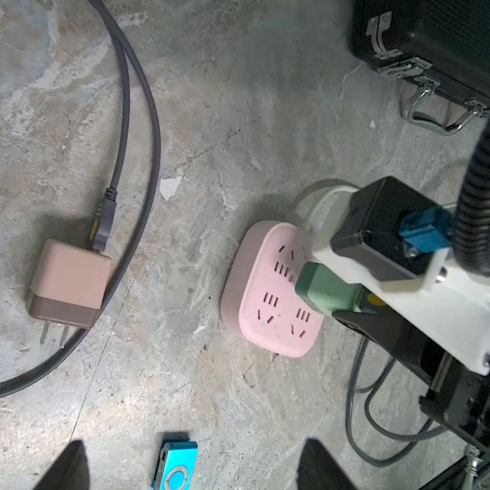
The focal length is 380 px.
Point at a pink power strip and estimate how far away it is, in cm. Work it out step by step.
Location: (265, 312)
Endpoints: (259, 345), (298, 228)
Apparent size = √((298 - 259)² + (345 - 228)²) = 123 px
True size ≈ 9.6 cm
Distance = focal length × true size / apparent size = 380 × 9.6 / 123 = 29.7 cm
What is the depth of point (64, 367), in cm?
26.1
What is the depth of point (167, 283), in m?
0.295
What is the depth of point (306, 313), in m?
0.331
